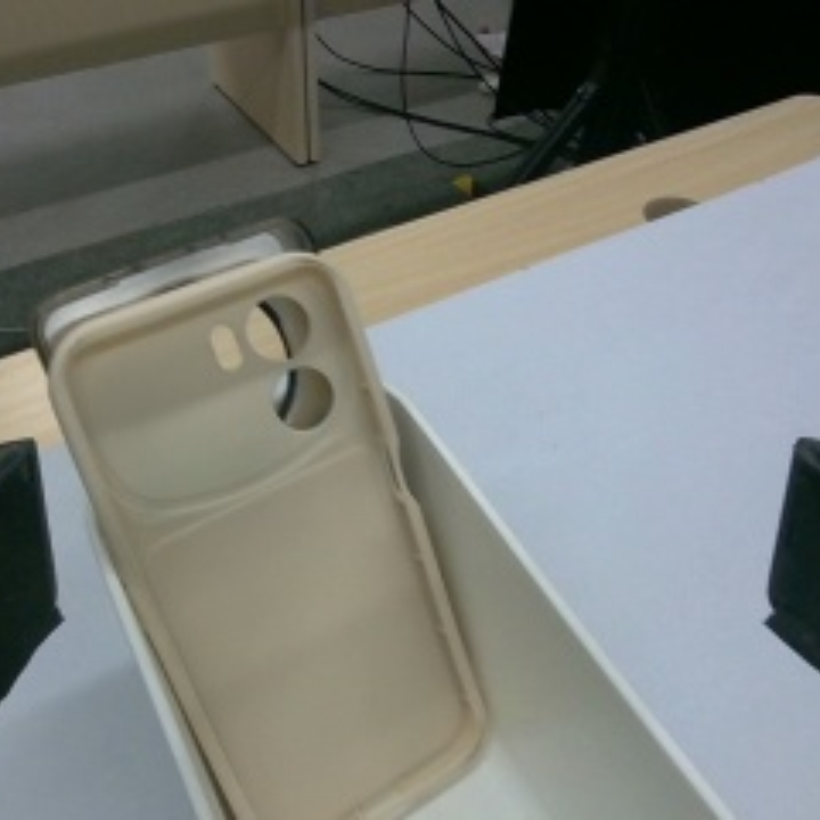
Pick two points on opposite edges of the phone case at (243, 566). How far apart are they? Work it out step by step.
True size ≈ 8.3 cm
Edges: (134, 606), (416, 504)
Size in pixels = √((416 − 134)² + (606 − 504)²) = 300 px
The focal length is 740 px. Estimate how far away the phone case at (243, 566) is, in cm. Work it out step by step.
Distance = focal length × true size ÷ size in pixels = 740 × 8.3 ÷ 300 = 20.5 cm
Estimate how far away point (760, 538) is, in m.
0.301
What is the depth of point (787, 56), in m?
1.167
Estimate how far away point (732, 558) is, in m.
0.295
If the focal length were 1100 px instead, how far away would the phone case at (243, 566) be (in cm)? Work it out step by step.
Distance = focal length × true size ÷ size in pixels = 1100 × 8.3 ÷ 300 = 30.4 cm
